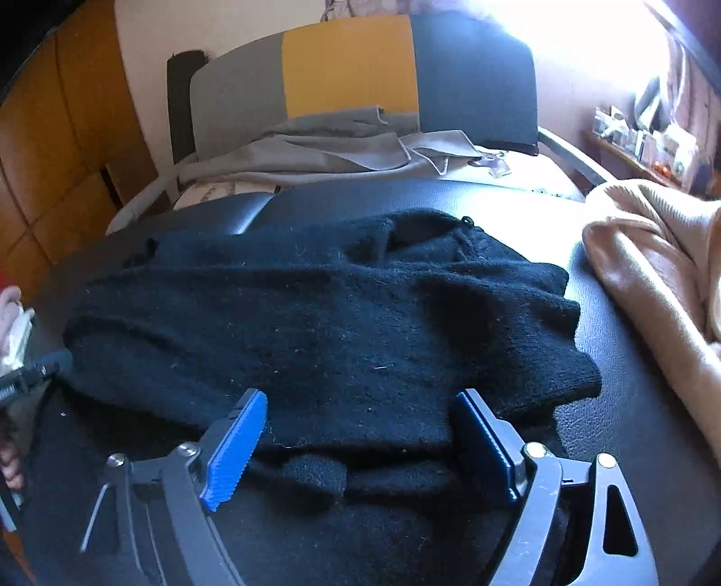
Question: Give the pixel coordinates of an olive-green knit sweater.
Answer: This photo doesn't show any olive-green knit sweater.

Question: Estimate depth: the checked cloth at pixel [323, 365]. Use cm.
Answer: I'd need a view that shows the checked cloth, and this one doesn't.

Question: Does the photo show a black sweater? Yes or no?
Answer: Yes

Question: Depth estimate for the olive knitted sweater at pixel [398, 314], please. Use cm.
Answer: I can't spot any olive knitted sweater.

